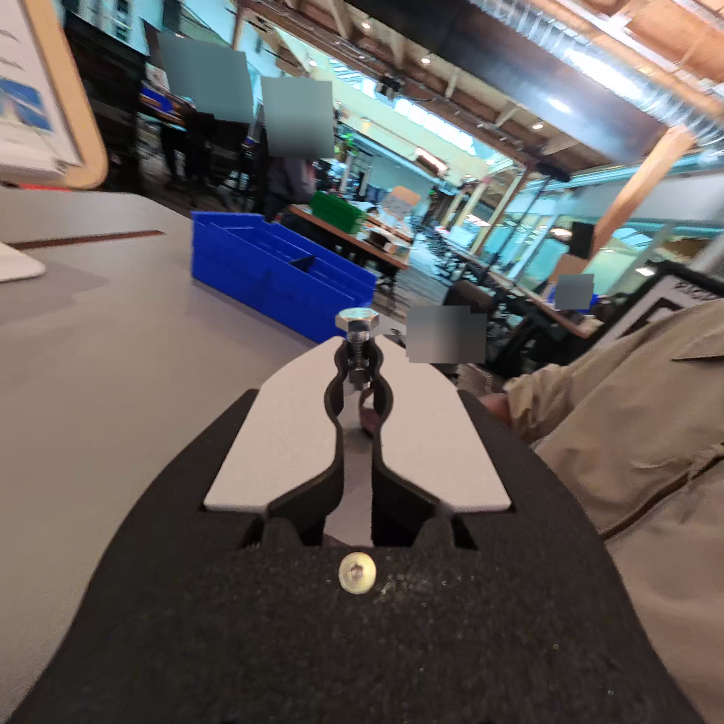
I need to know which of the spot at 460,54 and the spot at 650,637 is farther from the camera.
the spot at 460,54

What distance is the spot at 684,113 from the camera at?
2.72m

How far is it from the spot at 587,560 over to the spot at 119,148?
3.30m

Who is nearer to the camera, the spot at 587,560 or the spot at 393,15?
the spot at 587,560

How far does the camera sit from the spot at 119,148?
2.26m

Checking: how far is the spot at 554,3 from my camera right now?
2.56m

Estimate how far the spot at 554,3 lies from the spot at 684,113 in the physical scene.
1.50m

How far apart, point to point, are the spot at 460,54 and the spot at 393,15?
0.79m

